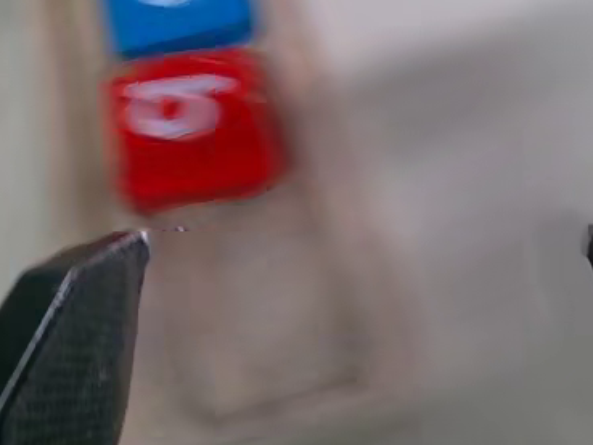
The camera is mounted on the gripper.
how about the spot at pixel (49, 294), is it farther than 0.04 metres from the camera yes
